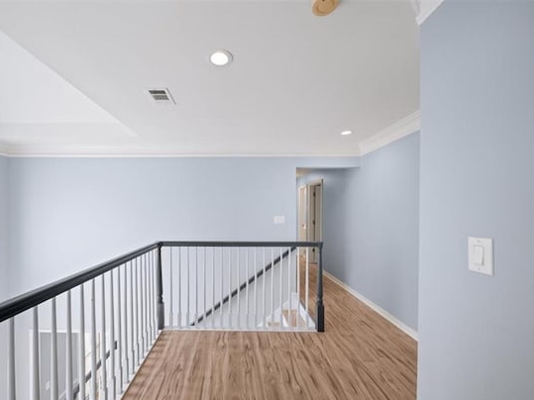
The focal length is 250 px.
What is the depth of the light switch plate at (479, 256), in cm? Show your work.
Edge pixels: (480, 237), (480, 273)
Physical size ≈ 12.0 cm
Size in the image = 273 − 237 = 36 px
Depth = focal length × physical size / size in the image = 250 × 12.0 / 36 = 83.3 cm
